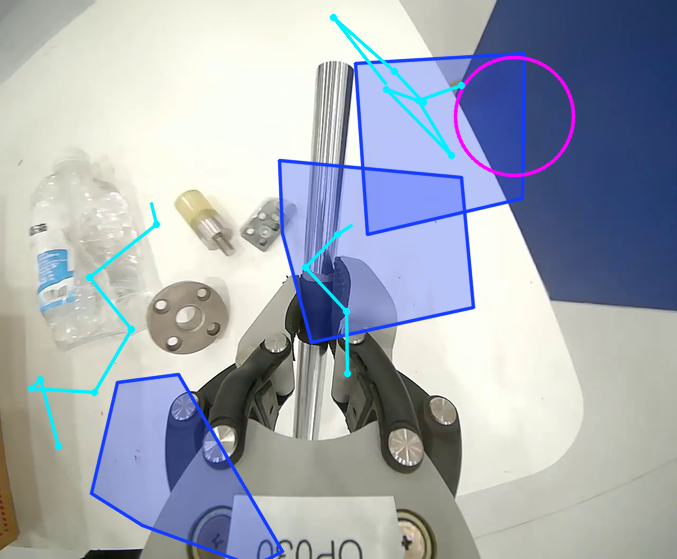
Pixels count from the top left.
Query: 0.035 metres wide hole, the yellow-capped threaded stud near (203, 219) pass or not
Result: Yes
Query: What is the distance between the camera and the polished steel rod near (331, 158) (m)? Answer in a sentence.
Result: The camera sees the polished steel rod near (331, 158) at a depth of 0.102 metres.
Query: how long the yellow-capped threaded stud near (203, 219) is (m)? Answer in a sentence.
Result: The object referred to as the yellow-capped threaded stud near (203, 219) is roughly 0.064 metres long.
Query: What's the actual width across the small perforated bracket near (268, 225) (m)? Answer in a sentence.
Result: The estimated width of the small perforated bracket near (268, 225) is 0.026 metres.
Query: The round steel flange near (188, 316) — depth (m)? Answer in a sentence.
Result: From the lens, the round steel flange near (188, 316) is about 0.200 metres away.
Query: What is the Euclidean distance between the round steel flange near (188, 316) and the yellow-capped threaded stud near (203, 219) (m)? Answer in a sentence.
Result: The round steel flange near (188, 316) and the yellow-capped threaded stud near (203, 219) sit about 0.077 metres from each other.
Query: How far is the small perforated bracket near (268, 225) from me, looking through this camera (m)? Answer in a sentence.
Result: Seen from the camera, the small perforated bracket near (268, 225) lies at a depth of 0.204 metres.
